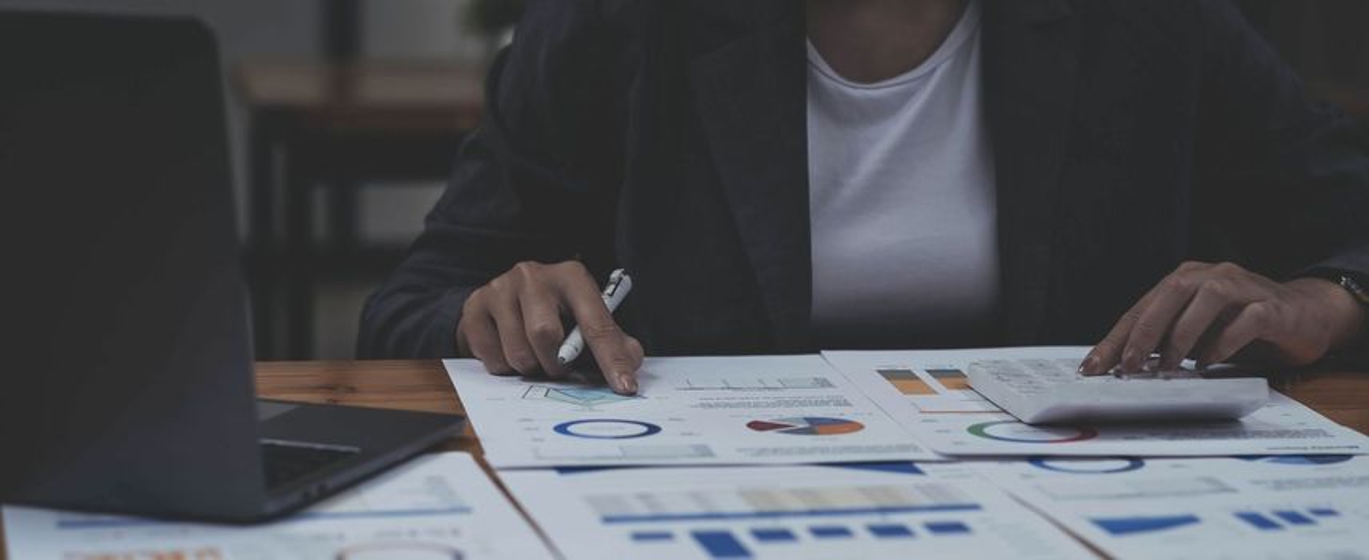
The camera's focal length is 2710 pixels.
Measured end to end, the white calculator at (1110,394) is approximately 0.6 feet.
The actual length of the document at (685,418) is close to 0.9 feet.
